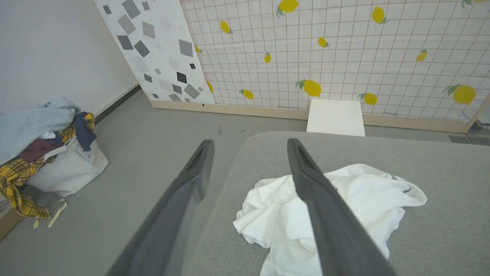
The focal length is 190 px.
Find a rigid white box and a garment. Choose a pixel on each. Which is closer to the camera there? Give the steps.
Rigid white box: pixel (336, 117), depth ≈ 82.7 cm
Garment: pixel (355, 191), depth ≈ 26.4 cm
Depths: 26.4 < 82.7
Answer: garment
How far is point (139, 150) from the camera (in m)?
1.136
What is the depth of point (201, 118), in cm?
125.7
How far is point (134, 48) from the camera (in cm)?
107.5
